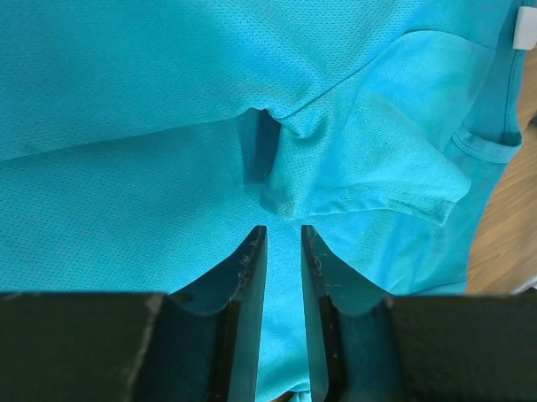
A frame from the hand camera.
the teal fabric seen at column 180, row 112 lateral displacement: Left 3.8 cm.
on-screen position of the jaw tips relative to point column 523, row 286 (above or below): Above.
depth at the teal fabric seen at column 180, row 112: 13.5 cm.
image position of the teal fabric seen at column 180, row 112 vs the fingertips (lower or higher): Higher.
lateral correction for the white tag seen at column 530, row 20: Right.
